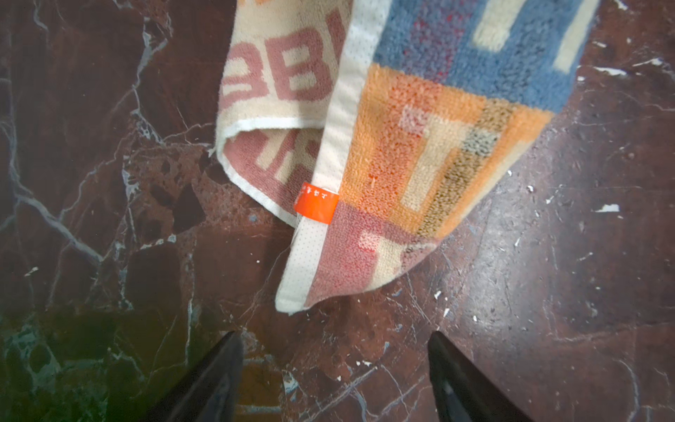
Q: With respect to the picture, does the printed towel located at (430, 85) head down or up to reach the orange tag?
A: Down
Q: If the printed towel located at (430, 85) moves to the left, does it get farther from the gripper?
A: No
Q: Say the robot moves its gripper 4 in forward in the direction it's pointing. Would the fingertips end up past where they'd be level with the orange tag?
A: Yes
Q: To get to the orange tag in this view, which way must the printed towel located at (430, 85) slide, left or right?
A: Left
